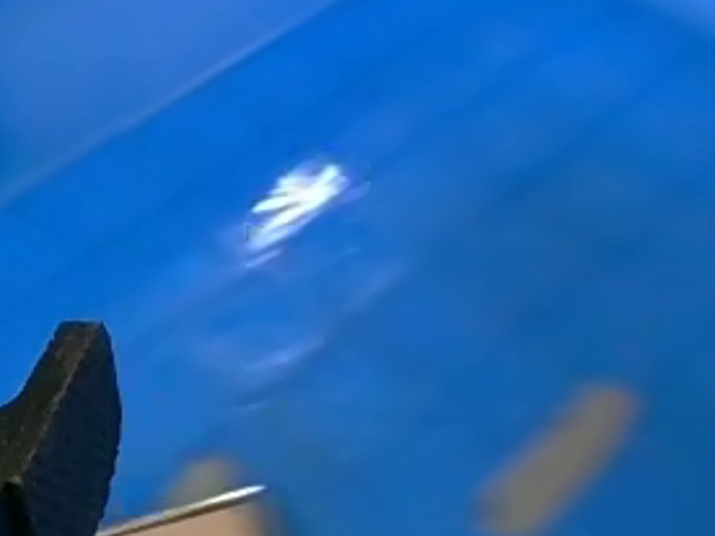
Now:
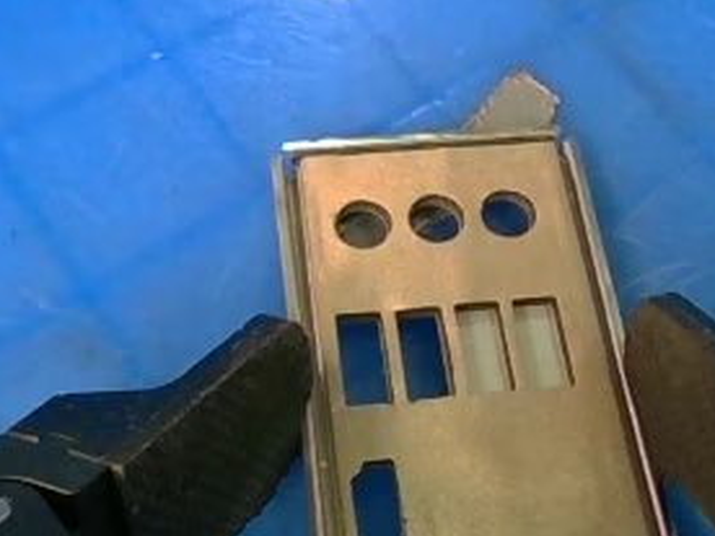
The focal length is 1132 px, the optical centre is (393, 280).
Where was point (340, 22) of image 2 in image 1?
hidden
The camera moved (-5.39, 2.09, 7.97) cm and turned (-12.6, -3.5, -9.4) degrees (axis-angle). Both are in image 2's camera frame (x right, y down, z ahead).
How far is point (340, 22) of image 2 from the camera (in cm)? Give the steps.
Same point in image 1: hidden, so can't triangulate
Depth ≈ 22.8 cm
